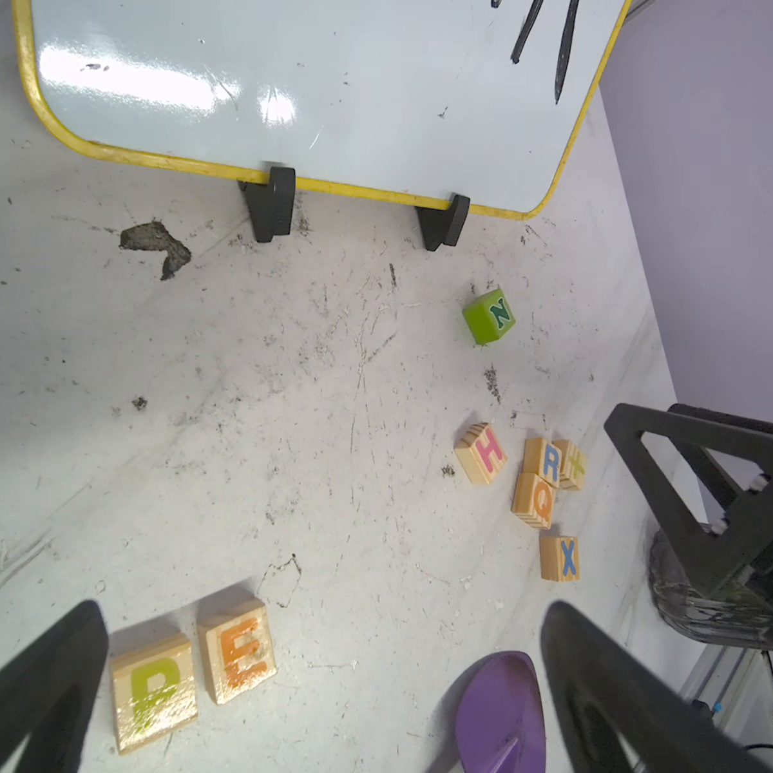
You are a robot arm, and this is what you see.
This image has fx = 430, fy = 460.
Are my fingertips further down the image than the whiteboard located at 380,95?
yes

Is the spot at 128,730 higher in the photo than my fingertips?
no

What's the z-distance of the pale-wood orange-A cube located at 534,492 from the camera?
about 328 mm

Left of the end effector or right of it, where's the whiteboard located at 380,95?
right

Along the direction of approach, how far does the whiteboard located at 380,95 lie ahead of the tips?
about 214 mm

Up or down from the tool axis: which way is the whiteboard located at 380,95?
up

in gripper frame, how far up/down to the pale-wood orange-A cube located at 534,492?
131 mm down

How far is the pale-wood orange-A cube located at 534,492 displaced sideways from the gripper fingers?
156 mm right

